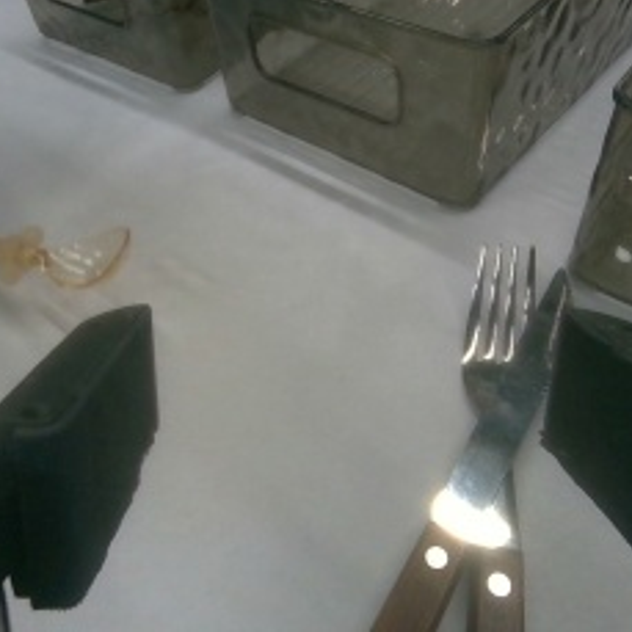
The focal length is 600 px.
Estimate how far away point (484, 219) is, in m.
0.253
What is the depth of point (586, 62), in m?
0.276
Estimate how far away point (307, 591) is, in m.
0.169
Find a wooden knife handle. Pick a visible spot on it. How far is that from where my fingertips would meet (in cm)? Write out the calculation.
Where the fingertips would meet: at (344, 336), depth ≈ 11.2 cm
Wooden knife handle: at (420, 591), depth ≈ 15.6 cm
Forward = object depth - fingertip depth = 15.6 - 11.2 = 4.4 cm
Right of the fingertips ≈ 2.3 cm
Down from the fingertips ≈ 6.9 cm
Straight-line distance = sqrt(forward^2 + right^2 + down^2) = sqrt(4.4^2 + 2.3^2 + 6.9^2) = 8.5 cm
